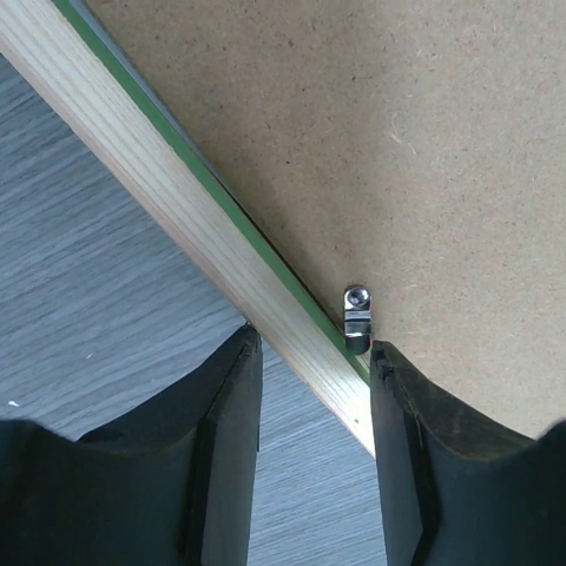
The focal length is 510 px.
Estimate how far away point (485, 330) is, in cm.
15.6
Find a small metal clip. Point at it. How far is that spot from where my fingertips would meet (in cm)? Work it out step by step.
Where the fingertips would meet: pixel (318, 346), depth: about 14.9 cm
Small metal clip: pixel (359, 294), depth: about 14.4 cm
Forward = object depth - fingertip depth = 14.4 - 14.9 = -0.5 cm
Right of the fingertips: about 1.2 cm
Down from the fingertips: about -1.5 cm
Straight-line distance = sqrt(forward^2 + right^2 + down^2) = sqrt((-0.5)^2 + 1.2^2 + (-1.5)^2) = 2.0 cm
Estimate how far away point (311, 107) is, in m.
0.12
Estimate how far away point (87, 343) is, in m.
0.16
